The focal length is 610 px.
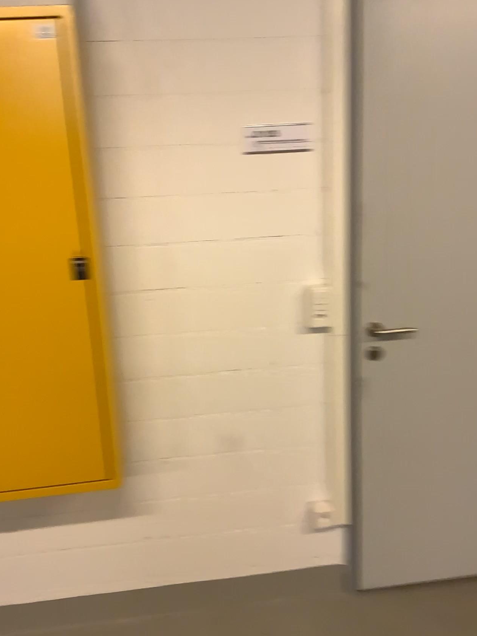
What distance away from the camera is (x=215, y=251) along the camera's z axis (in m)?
1.99

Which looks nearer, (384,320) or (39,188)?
(39,188)

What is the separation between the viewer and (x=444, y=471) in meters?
2.31

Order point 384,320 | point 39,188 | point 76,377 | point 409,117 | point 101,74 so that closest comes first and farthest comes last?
point 39,188 → point 76,377 → point 101,74 → point 409,117 → point 384,320

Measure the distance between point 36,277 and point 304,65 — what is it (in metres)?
1.05

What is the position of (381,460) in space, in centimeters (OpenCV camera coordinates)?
(52, 52, 226)

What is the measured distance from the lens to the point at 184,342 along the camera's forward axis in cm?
204

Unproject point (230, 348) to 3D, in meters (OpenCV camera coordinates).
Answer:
(-0.03, 0.10, 2.07)

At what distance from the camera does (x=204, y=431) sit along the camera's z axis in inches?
83.8

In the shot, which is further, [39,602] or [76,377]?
[39,602]

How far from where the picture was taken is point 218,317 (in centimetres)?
204

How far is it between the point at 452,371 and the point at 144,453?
1.14 metres

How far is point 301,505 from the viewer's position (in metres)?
2.25

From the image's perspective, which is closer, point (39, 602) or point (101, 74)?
point (101, 74)

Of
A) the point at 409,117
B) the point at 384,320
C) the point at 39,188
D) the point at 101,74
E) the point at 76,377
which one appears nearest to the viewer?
the point at 39,188

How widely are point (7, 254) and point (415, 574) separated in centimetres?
190

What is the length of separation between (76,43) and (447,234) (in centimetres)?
135

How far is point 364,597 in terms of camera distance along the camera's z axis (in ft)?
7.49

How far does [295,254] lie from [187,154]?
0.48 m

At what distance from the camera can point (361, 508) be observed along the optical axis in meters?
2.29

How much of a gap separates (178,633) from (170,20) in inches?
79.3

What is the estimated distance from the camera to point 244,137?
6.28 ft

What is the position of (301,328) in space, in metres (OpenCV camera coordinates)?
(0.21, 0.04, 2.07)
